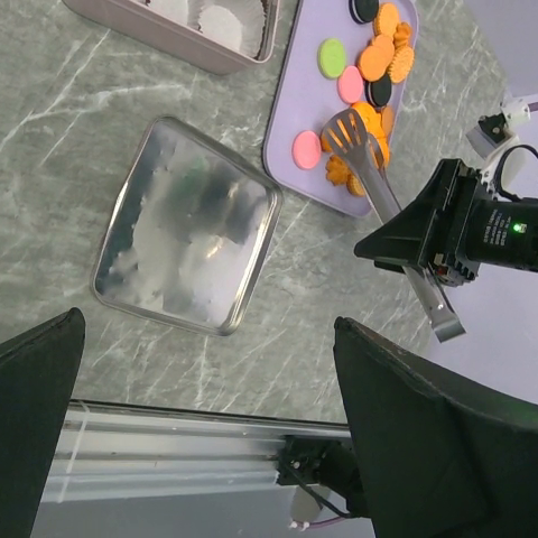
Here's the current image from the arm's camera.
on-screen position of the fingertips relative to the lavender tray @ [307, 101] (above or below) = below
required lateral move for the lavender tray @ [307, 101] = right
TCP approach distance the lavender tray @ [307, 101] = 40.5 centimetres
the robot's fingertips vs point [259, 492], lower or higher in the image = higher
